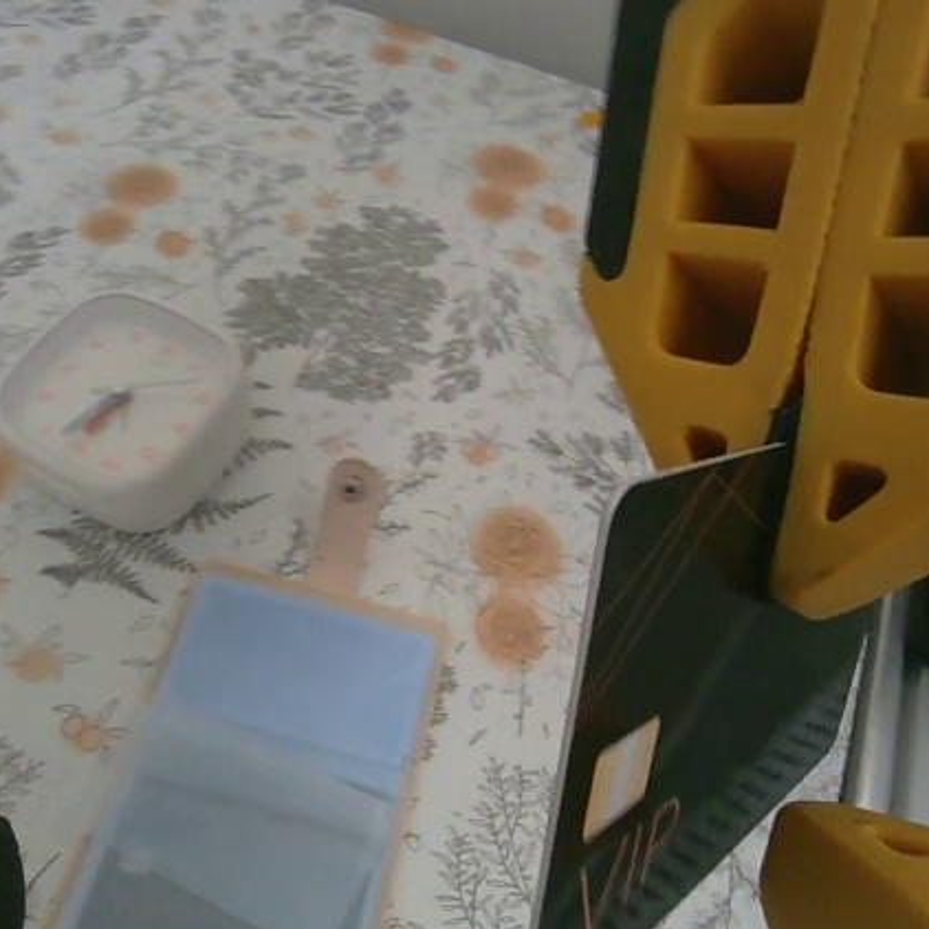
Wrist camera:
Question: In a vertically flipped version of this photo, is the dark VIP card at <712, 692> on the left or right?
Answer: right

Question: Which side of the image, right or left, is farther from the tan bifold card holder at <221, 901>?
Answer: right

